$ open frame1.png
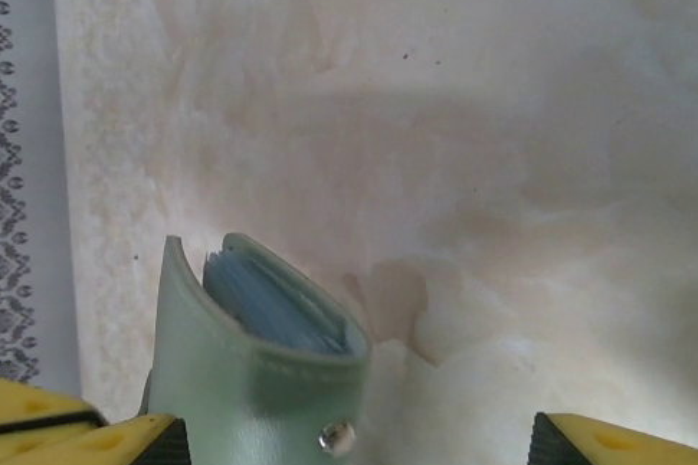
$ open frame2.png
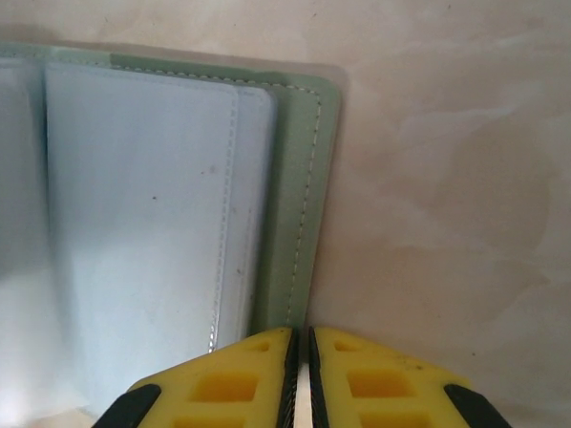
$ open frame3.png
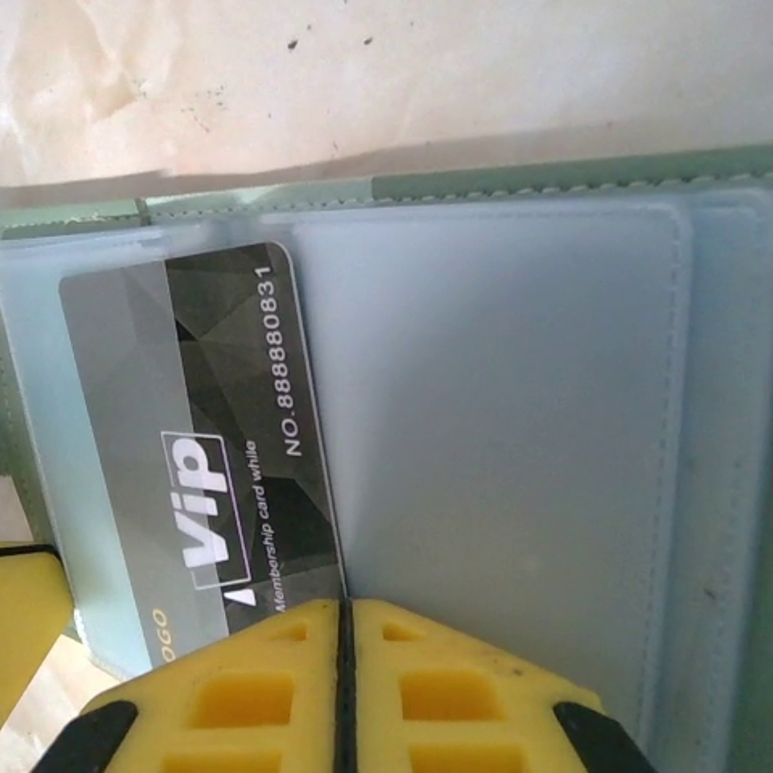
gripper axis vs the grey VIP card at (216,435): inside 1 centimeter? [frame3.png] No.
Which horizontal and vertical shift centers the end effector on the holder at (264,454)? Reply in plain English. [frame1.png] Move 1.8 centimeters left and 1.1 centimeters down.
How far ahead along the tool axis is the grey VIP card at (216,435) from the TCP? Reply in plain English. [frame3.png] Looks like 1.8 centimeters.
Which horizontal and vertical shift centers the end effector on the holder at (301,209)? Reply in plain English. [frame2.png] 0.1 centimeters left and 3.3 centimeters up should do it.
